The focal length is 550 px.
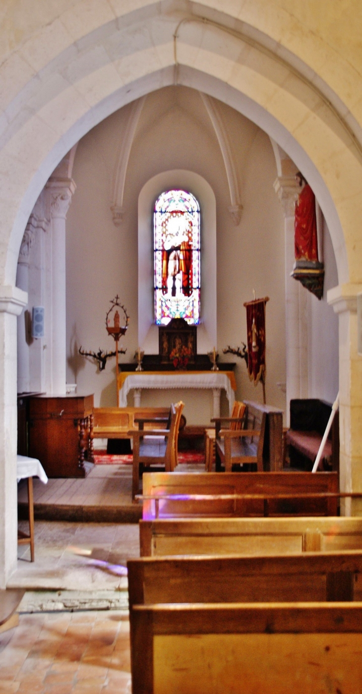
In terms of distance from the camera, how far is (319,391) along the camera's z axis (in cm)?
705

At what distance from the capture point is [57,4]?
3.39 meters

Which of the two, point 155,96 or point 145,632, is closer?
point 145,632

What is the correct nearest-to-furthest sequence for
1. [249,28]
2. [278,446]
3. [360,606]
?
[360,606], [249,28], [278,446]

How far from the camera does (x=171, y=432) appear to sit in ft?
16.5

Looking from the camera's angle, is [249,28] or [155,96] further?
[155,96]

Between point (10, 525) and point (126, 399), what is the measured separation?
5.44m

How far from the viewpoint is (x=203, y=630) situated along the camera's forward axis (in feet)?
5.15

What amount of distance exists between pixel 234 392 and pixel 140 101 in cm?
523

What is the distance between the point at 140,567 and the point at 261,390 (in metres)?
8.21

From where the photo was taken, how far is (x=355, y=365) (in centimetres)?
356

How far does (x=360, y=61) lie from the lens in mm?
3373

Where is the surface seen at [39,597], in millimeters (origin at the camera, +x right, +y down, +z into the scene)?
(-903, 1595, 3496)

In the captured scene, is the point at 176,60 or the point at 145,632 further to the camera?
the point at 176,60

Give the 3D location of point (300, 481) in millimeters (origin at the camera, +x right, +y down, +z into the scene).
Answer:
(733, 821, 3355)

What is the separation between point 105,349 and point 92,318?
2.00 ft

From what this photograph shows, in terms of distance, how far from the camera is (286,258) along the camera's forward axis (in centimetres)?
782

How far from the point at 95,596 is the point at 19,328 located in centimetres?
431

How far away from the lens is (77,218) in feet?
33.2

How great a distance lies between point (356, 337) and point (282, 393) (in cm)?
649

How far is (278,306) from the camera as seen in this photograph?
1000 cm

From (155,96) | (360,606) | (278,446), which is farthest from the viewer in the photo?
(155,96)

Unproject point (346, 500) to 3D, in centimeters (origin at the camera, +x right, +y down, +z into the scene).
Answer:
(111, 103, 367)
